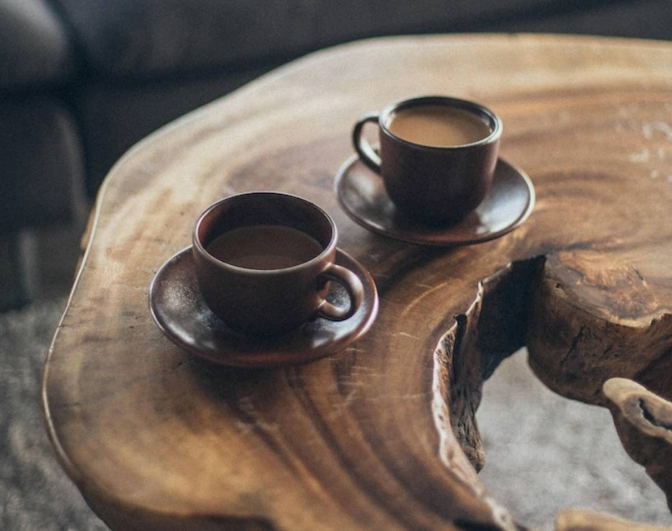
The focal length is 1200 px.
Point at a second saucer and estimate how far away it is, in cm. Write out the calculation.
Location: (405, 228)
Opposite edges: (339, 201), (530, 212)
Size in the image = sqrt((530 - 339)^2 + (212 - 201)^2) = 191 px
Real size ≈ 14.4 cm
Distance from the camera = focal length * real size / size in the image = 1200 * 14.4 / 191 = 90.5 cm
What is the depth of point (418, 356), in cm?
77.7
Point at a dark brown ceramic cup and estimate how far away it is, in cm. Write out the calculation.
Location: (271, 285)
Opposite edges: (194, 228), (356, 310)
Size in the image = sqrt((356 - 194)^2 + (310 - 228)^2) = 182 px
Real size ≈ 11.3 cm
Distance from the camera = focal length * real size / size in the image = 1200 * 11.3 / 182 = 74.5 cm
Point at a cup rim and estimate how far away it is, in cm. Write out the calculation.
Location: (260, 271)
Opposite edges: (191, 233), (336, 234)
Size in the image = sqrt((336 - 191)^2 + (234 - 233)^2) = 145 px
Real size ≈ 9.0 cm
Distance from the camera = focal length * real size / size in the image = 1200 * 9.0 / 145 = 74.5 cm
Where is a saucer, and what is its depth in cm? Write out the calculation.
Location: (246, 349)
Opposite edges: (151, 311), (369, 327)
Size in the image = sqrt((369 - 151)^2 + (327 - 311)^2) = 219 px
Real size ≈ 13.8 cm
Distance from the camera = focal length * real size / size in the image = 1200 * 13.8 / 219 = 75.6 cm
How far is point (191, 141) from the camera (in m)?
1.005
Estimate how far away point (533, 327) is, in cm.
89.5
